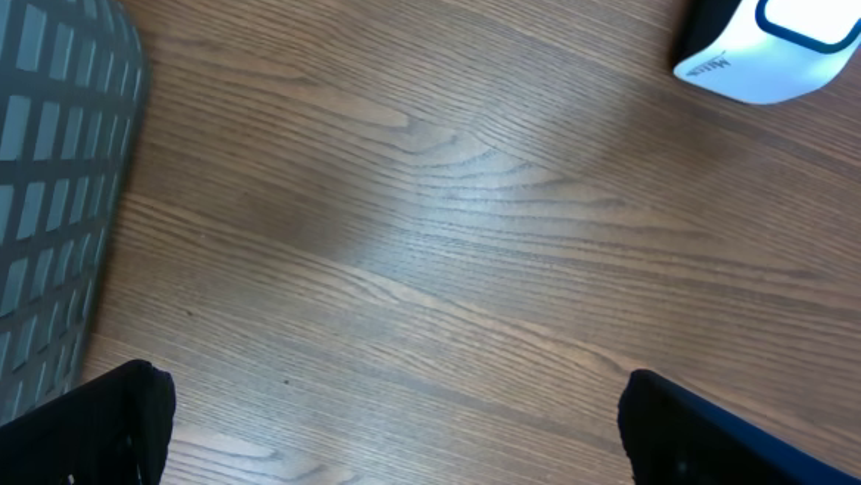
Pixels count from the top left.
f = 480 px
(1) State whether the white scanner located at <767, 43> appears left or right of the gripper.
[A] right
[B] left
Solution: [A] right
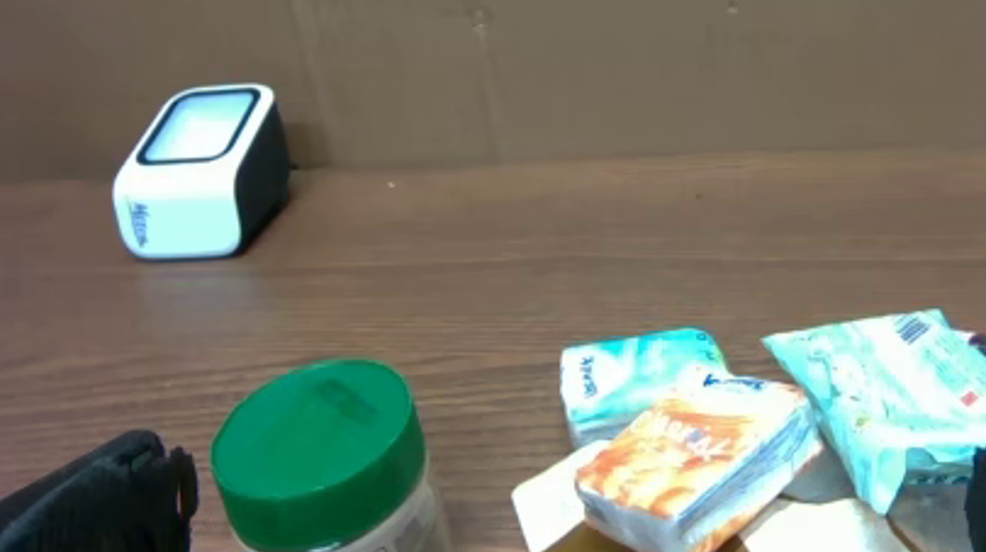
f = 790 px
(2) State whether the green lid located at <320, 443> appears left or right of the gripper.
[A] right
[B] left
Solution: [B] left
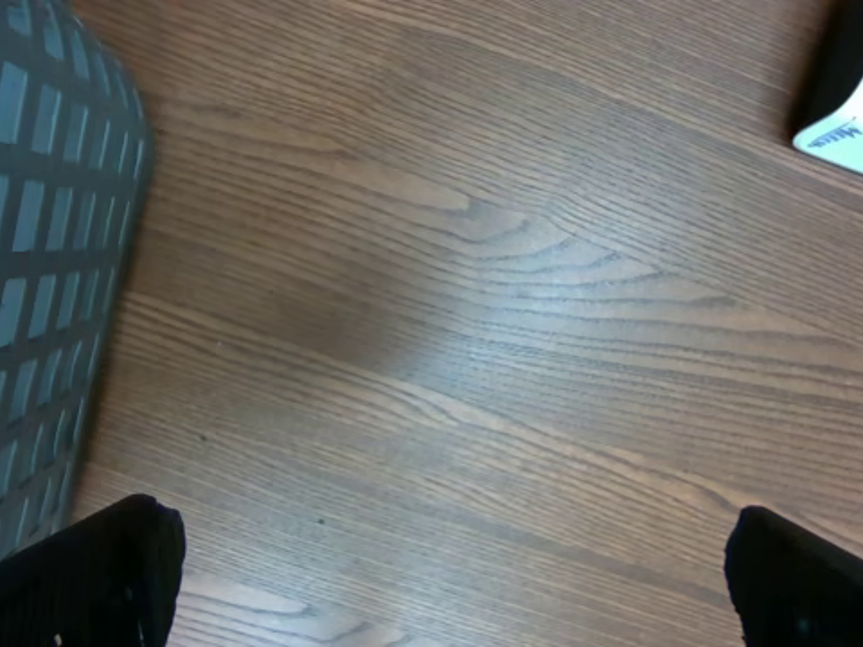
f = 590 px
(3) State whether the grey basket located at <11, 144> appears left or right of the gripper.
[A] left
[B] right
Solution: [A] left
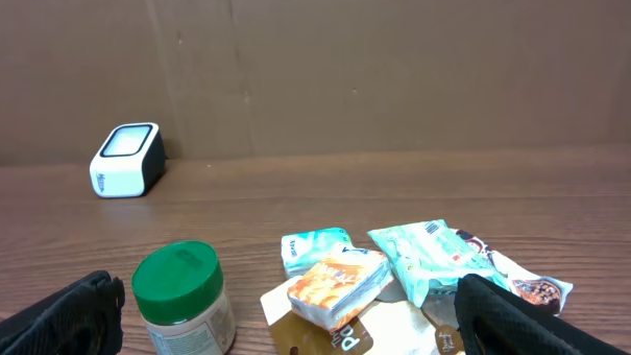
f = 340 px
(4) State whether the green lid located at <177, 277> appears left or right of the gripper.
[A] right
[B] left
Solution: [B] left
